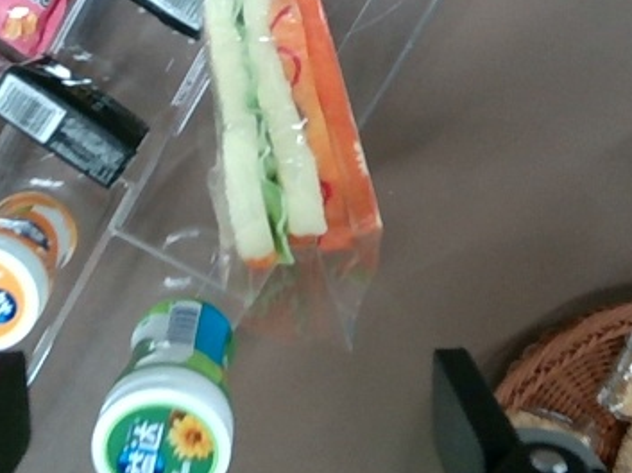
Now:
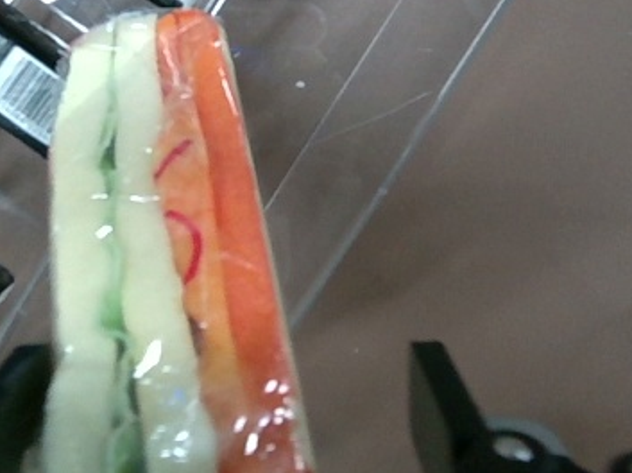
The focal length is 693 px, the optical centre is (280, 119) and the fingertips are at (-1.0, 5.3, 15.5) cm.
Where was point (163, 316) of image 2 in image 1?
[281, 102]
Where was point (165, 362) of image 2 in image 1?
[284, 124]
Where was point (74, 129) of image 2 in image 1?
[216, 4]
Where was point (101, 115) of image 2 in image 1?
out of view
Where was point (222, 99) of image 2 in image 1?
out of view
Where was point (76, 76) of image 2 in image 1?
out of view
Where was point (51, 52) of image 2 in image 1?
out of view
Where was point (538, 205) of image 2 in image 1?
[525, 75]
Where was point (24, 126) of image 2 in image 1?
[169, 11]
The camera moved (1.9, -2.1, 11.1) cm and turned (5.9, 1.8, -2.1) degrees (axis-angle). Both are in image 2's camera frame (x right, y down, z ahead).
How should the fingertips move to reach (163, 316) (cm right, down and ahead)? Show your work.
Match in image 1: (281, 102)
Lens distortion: small
Corrected for the turn = (281, 102) rotated by (-5.9, -1.8, 2.1) degrees = (258, 173)
Parallax in y = 173 - 316 = -143 px
Pixels from centre = 173 - 119 = 54 px
Depth = (focal length * move down - pixels from centre * move ahead) / parallax = (693 * (-2.1) - 54 * 11.1) / (-143) = (-1455.3 - 599.4) / (-143) = -2054.7 / (-143) = 14.4 cm
Right of the camera = (x - centre x) * depth / focal length = (163 - 280) * 14.4 / 693 = -2.4 cm
Down from the camera = (y - centre y) * depth / focal length = (316 - 119) * 14.4 / 693 = 4.1 cm
Offset = (right, down, depth) - fingertips = (-2.4, 4.1, 14.4) - (-1.0, 5.3, 15.5) = (-1.4, -1.2, -1.1) cm
Between the fingers? maybe
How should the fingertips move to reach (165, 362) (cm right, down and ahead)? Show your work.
Match in image 1: (284, 124)
Lens distortion: small
Corrected for the turn = (284, 124) rotated by (-5.9, -1.8, 2.1) degrees = (261, 195)
Parallax in y = 195 - 362 = -167 px
Pixels from centre = 195 - 119 = 76 px
Depth = (focal length * move down - pixels from centre * move ahead) / parallax = (693 * (-2.1) - 76 * 11.1) / (-167) = (-1455.3 - 843.6) / (-167) = -2298.9 / (-167) = 13.8 cm
Right of the camera = (x - centre x) * depth / focal length = (165 - 280) * 13.8 / 693 = -2.3 cm
Down from the camera = (y - centre y) * depth / focal length = (362 - 119) * 13.8 / 693 = 4.8 cm
Offset = (right, down, depth) - fingertips = (-2.3, 4.8, 13.8) - (-1.0, 5.3, 15.5) = (-1.3, -0.5, -1.7) cm
Between the fingers? yes
